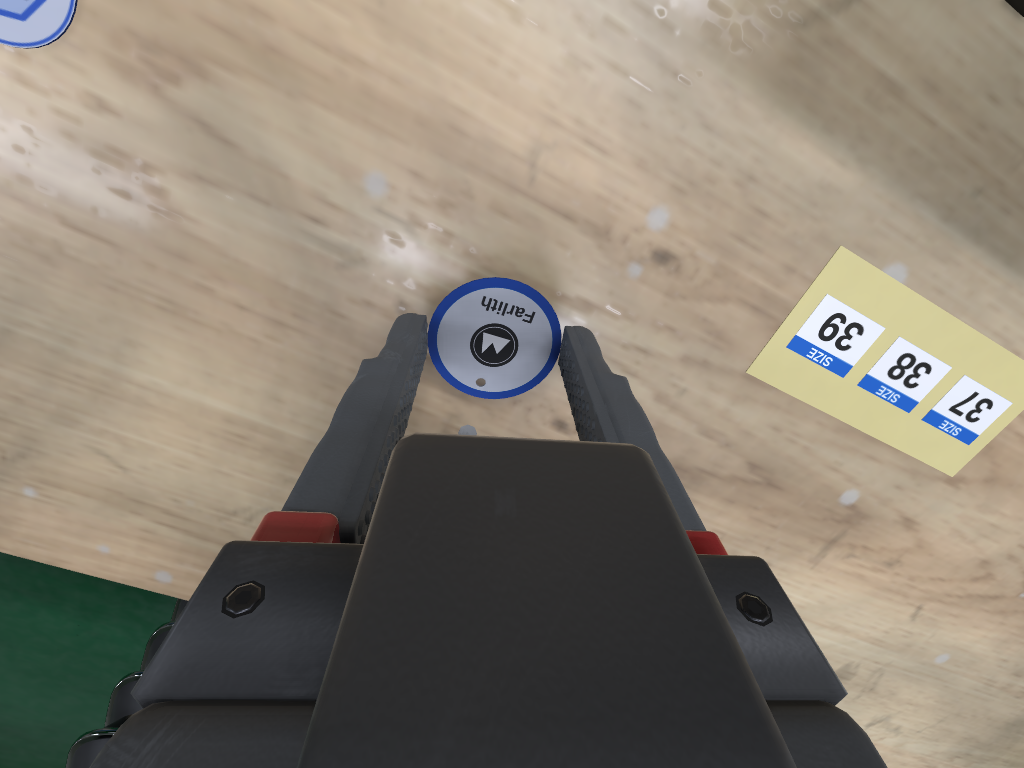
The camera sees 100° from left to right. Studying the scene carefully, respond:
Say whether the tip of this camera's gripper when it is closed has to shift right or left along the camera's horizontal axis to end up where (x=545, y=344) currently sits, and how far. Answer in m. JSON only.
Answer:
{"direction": "right", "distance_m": 0.020}

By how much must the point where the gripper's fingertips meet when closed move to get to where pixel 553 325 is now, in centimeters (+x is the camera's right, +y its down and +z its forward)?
(2.3, -0.5, -0.3)

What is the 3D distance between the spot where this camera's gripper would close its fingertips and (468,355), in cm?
1.2

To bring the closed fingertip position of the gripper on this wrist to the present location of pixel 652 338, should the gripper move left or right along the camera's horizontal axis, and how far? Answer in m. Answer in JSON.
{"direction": "right", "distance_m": 0.076}

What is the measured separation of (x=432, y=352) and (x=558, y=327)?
0.165 ft

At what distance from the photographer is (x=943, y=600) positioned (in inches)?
11.88

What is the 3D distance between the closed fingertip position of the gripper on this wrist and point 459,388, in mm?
26

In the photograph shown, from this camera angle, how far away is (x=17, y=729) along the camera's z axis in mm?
1559

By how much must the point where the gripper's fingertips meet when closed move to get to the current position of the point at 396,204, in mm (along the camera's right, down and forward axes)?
(-42, -59, 14)

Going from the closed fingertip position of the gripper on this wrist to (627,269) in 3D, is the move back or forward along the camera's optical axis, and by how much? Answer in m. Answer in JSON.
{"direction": "forward", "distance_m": 0.029}

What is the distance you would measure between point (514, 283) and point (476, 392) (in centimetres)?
4.9

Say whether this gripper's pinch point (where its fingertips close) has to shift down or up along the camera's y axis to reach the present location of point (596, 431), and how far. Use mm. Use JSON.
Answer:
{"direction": "down", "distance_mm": 30}

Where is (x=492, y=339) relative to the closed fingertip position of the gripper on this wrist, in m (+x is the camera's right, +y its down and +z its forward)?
(-0.001, 0.000, -0.002)

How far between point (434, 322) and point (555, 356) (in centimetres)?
5.0

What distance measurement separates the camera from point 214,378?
0.21 metres

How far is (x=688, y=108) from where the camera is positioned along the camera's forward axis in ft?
0.56

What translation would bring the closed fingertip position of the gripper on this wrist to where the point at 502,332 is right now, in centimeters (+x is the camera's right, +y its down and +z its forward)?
(0.3, -0.2, -0.3)

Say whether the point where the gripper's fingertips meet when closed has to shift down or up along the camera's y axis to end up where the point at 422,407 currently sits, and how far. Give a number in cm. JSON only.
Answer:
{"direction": "down", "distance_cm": 3.0}

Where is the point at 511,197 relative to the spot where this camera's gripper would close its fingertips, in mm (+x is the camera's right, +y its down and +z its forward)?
(6, -62, 15)

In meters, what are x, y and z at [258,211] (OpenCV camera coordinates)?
(-0.107, -0.073, 0.180)
